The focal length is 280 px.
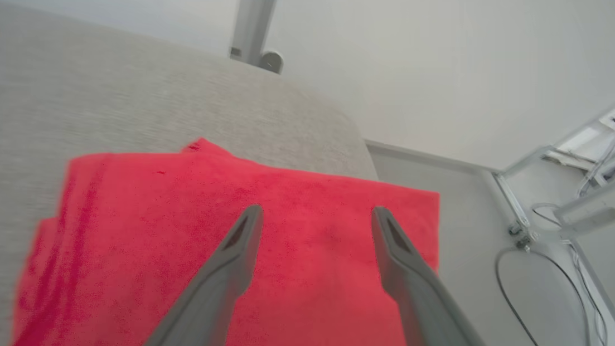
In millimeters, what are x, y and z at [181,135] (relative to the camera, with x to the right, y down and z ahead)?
(-98, -29, 214)

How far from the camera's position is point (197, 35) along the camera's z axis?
0.424 meters

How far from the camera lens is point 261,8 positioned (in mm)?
440

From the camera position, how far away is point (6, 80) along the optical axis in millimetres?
181

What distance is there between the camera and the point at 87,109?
0.636 ft

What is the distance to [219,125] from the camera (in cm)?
23.8

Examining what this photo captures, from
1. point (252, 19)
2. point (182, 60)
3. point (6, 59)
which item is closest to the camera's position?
point (6, 59)

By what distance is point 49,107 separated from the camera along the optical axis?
0.599ft

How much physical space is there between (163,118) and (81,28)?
0.134 meters

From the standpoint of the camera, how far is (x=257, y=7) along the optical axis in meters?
0.433

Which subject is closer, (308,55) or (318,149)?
(318,149)

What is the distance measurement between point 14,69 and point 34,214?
125 millimetres

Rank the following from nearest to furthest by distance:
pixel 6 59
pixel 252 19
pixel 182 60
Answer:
pixel 6 59, pixel 182 60, pixel 252 19

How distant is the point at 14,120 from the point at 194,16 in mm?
306

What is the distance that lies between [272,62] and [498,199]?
3.581ft

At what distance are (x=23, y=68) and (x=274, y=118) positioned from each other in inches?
7.66

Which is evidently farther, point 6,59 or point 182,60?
point 182,60

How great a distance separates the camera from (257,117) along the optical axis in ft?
0.877

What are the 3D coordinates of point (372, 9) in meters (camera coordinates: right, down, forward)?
(0.122, -0.306, 0.503)

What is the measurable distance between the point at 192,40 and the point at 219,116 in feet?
0.866

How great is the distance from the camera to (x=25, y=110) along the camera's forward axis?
17.4 cm

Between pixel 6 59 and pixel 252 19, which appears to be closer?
pixel 6 59

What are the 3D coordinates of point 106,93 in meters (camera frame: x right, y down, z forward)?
(-0.155, -0.061, 0.209)
